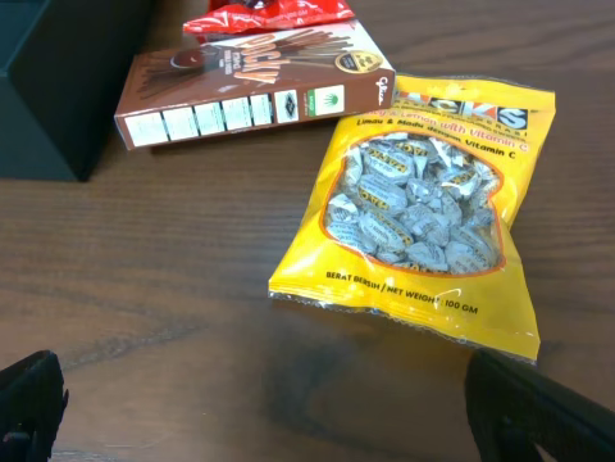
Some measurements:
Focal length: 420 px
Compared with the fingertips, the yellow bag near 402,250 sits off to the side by 0.06 m right.
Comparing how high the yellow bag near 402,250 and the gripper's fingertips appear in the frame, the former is higher.
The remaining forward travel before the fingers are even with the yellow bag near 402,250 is 0.09 m.
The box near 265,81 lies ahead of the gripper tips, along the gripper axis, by 0.16 m.
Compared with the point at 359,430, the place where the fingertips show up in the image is higher.
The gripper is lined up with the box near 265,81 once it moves 0.00 m right and 0.05 m up.
